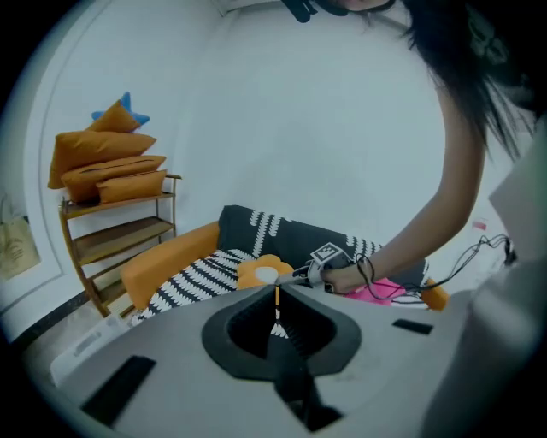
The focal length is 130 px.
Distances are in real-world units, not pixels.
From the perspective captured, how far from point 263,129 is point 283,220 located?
59.0 cm

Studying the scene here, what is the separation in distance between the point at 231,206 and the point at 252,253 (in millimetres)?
338

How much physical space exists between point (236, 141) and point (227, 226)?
0.56 metres

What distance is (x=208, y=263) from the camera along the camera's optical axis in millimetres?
604

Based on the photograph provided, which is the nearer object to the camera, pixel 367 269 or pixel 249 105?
pixel 367 269

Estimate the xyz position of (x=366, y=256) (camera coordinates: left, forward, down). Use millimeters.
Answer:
(-570, 689, 215)

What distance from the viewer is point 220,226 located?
0.76 m

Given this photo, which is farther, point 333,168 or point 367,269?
point 333,168

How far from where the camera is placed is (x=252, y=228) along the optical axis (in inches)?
30.30

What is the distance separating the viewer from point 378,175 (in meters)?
0.65

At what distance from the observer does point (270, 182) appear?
77.7 cm

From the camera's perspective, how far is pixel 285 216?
805 mm

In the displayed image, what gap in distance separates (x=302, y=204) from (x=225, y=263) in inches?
22.13

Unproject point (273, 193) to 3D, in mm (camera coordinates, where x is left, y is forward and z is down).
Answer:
(5, 789, -175)

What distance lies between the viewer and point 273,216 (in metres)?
0.79

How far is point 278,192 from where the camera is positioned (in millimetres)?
783

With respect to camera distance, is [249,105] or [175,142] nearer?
[249,105]
